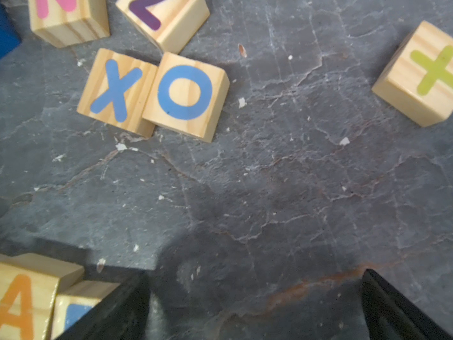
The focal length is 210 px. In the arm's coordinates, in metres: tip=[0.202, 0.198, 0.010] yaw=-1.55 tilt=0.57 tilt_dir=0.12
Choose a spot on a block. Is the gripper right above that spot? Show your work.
Block: pixel (430, 73)
Going straight down, the gripper lands at: (257, 283)
Gap right in the picture: about 0.073 m
Gap up in the picture: about 0.087 m
Picture right, in the arm's axes = (cos(yaw), sin(yaw)) = (cos(-1.55), sin(-1.55)) = (0.021, -1.000)
Picture up, in the arm's axes = (-sin(yaw), cos(yaw)) = (1.000, 0.021)
Move = gap right * picture right + gap up * picture up = 0.073 * (0.021, -1.000) + 0.087 * (1.000, 0.021) = (0.089, -0.071) m
Target = tip + move = (0.202, 0.198) + (0.089, -0.071) = (0.291, 0.127) m
Distance to move = sqrt(0.089^2 + (-0.071)^2) = 0.114 m
Lined up (within 0.02 m)? 0.114 >= 0.02, so no
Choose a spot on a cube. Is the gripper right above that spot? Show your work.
Cube: pixel (191, 85)
Going straight down, the gripper lands at: (257, 283)
Gap right in the picture: about -0.029 m
Gap up in the picture: about 0.083 m
Picture right, in the arm's axes = (cos(yaw), sin(yaw)) = (cos(-1.55), sin(-1.55)) = (0.021, -1.000)
Picture up, in the arm's axes = (-sin(yaw), cos(yaw)) = (1.000, 0.021)
Move = gap right * picture right + gap up * picture up = -0.029 * (0.021, -1.000) + 0.083 * (1.000, 0.021) = (0.082, 0.031) m
Target = tip + move = (0.202, 0.198) + (0.082, 0.031) = (0.284, 0.229) m
Distance to move = sqrt(0.082^2 + 0.031^2) = 0.088 m
Lined up (within 0.02 m)? 0.088 >= 0.02, so no
